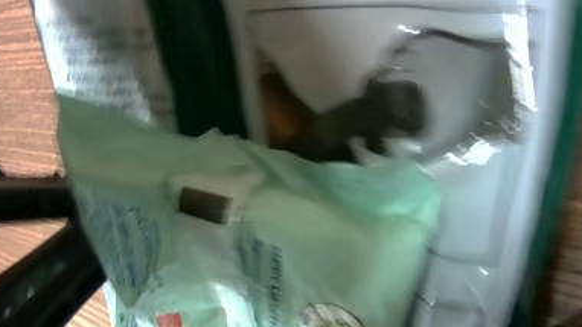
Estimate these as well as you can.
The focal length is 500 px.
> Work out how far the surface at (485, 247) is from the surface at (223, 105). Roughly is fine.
6cm.
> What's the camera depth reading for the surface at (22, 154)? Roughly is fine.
20cm.
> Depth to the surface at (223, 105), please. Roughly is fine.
11cm.
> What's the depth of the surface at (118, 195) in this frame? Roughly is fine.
10cm.
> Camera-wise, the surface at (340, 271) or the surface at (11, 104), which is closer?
The surface at (340, 271).
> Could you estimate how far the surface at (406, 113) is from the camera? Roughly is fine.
9cm.
